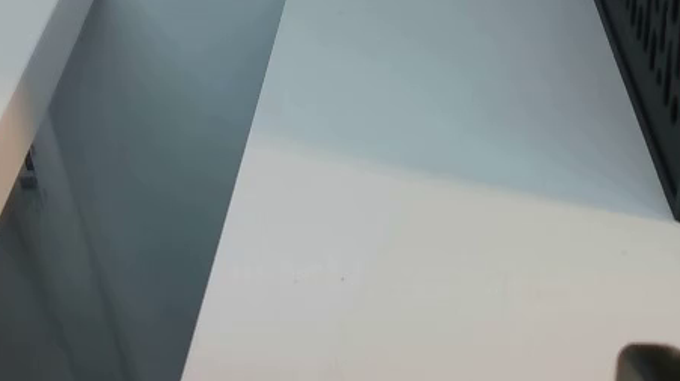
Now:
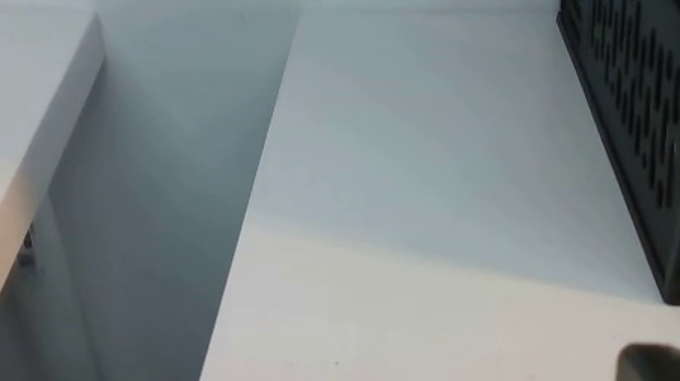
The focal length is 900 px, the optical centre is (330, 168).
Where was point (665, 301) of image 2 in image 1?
[676, 219]
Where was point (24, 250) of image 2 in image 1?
[25, 173]
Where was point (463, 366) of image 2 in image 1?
[470, 283]
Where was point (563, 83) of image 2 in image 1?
[575, 0]
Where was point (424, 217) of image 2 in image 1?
[431, 135]
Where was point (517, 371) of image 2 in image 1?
[525, 287]
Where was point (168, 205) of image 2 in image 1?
[170, 129]
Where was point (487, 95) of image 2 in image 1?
[497, 12]
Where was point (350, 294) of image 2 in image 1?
[356, 212]
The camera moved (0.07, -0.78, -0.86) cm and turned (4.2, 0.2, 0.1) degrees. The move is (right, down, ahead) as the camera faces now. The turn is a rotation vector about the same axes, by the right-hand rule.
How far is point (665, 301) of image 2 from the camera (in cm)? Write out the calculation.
Same point in image 1: (676, 219)
Lens distortion: small
With the camera's turn undone = (676, 219) rotated by (-4.2, -0.2, -0.1) degrees = (675, 285)
Shift in y = 285 - 301 = -16 px
Pixels from centre = 285 - 168 = 117 px
Depth = (focal length · move down - pixels from centre · move ahead) / shift = (900 · (-0.78) - 117 · (-0.86)) / (-16) = (-702 - (-100.62)) / (-16) = -601.38 / (-16) = 37.6 cm
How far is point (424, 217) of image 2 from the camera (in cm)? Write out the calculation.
Same point in image 1: (431, 135)
Lens distortion: small
With the camera's turn undone = (431, 135) rotated by (-4.2, -0.2, -0.1) degrees = (428, 201)
Shift in y = 201 - 217 = -16 px
Pixels from centre = 201 - 168 = 33 px
Depth = (focal length · move down - pixels from centre · move ahead) / shift = (900 · (-0.78) - 33 · (-0.86)) / (-16) = (-702 - (-28.38)) / (-16) = -673.62 / (-16) = 42.1 cm
